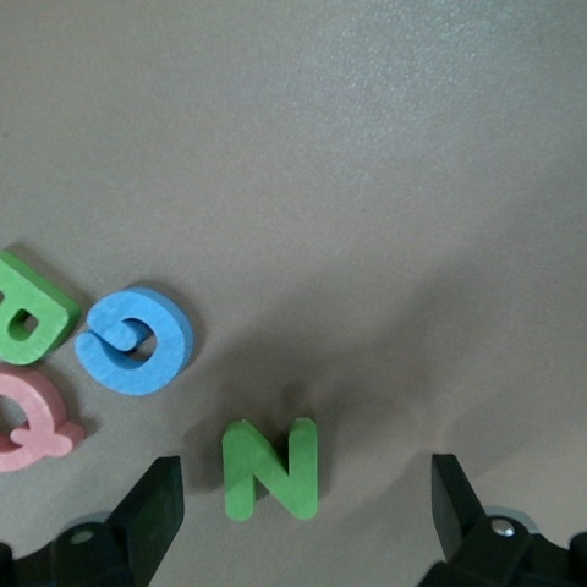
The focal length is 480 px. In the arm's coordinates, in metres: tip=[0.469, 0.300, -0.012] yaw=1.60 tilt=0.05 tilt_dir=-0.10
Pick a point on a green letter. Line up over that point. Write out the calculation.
Green letter: at (252, 459)
Spot straight below the gripper: (306, 467)
Error right in the picture ≈ -0.015 m
Error up in the picture ≈ 0.011 m
Picture right, in the arm's axes = (cos(yaw), sin(yaw)) = (cos(1.60), sin(1.60)) = (-0.029, 1.000)
Picture up, in the arm's axes = (-sin(yaw), cos(yaw)) = (-1.000, -0.029)
Move = error right · picture right + error up · picture up = -0.015 · (-0.029, 1.000) + 0.011 · (-1.000, -0.029) = (-0.011, -0.015) m
New position = tip + move = (0.469, 0.300) + (-0.011, -0.015) = (0.458, 0.285) m
Distance to move = √((-0.011)² + (-0.015)²) = 0.019 m
Lined up to begin with (within 0.02 m)? 0.019 < 0.02, so yes
